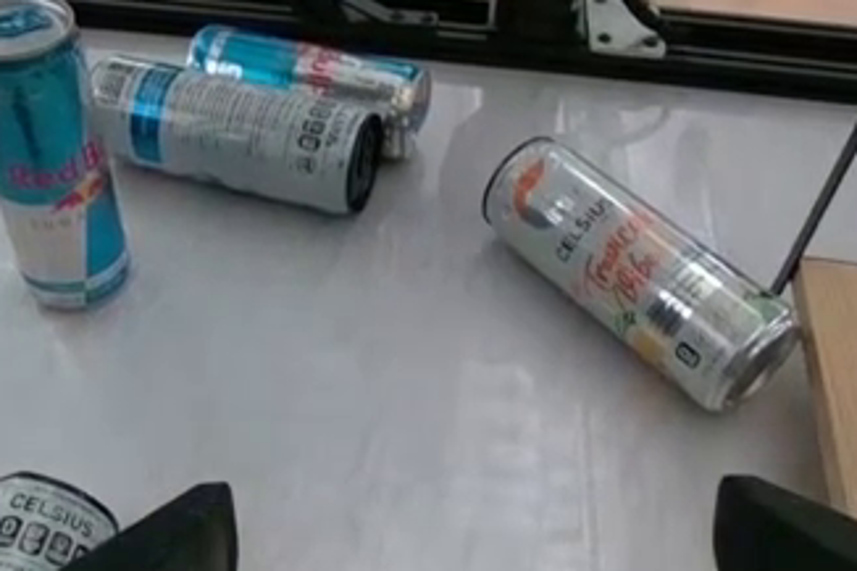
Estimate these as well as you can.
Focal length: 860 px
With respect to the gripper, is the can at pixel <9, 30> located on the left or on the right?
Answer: The answer is left.
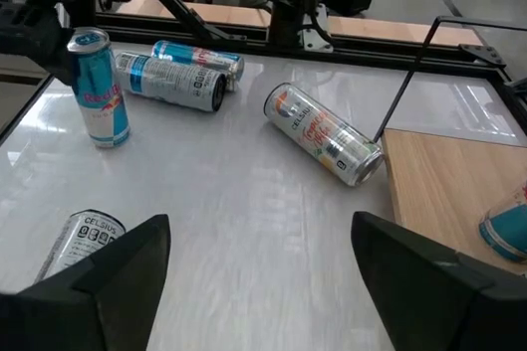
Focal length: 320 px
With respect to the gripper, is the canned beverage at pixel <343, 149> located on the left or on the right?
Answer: The answer is right.
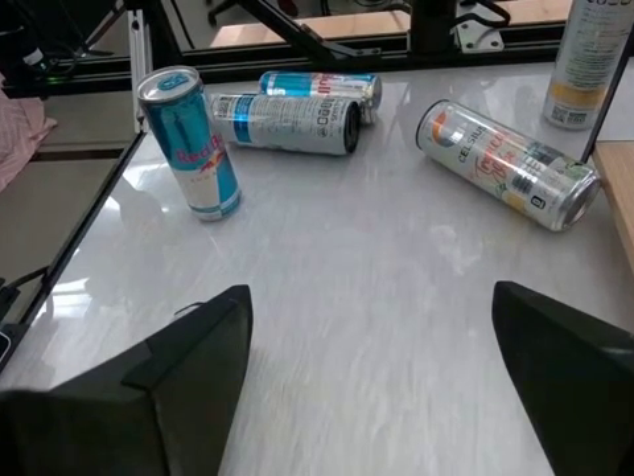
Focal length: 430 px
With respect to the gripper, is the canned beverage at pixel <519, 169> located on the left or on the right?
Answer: The answer is right.
